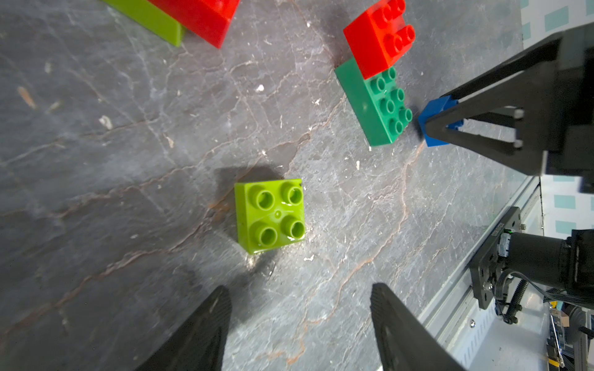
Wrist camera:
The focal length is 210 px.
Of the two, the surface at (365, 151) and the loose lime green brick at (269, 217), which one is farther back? surface at (365, 151)
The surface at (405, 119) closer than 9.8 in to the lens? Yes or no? Yes.
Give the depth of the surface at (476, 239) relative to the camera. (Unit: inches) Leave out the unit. 11
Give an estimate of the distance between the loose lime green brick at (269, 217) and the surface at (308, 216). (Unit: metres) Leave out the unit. 0.04
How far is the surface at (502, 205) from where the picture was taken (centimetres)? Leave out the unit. 34
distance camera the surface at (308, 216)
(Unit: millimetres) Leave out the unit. 137
